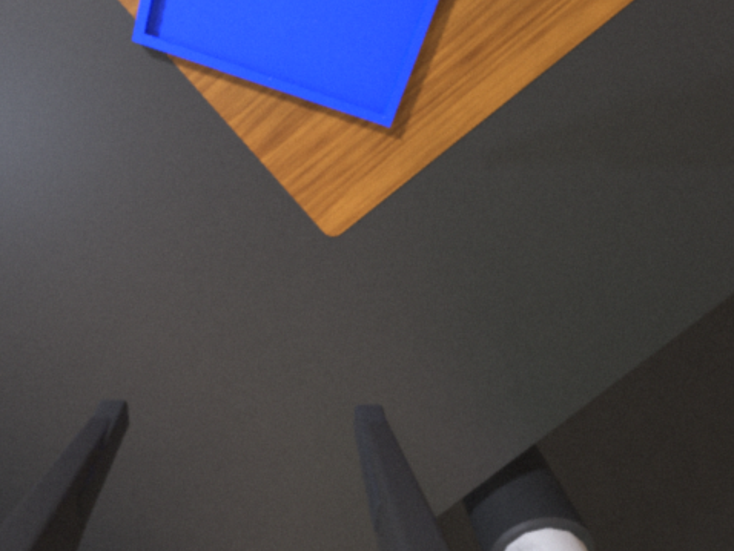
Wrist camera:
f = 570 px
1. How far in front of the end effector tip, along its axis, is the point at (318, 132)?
9.2 inches
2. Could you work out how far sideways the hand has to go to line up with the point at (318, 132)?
right: 1.3 inches
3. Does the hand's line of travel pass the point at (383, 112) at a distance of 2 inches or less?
no
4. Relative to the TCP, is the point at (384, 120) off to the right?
yes
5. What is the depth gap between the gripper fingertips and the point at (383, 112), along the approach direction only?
9.0 inches
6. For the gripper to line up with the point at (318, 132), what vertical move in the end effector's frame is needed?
up: 2.0 inches
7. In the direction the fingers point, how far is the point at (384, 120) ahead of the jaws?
8.7 inches
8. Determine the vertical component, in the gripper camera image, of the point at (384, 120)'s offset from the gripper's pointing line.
up: 2.4 inches
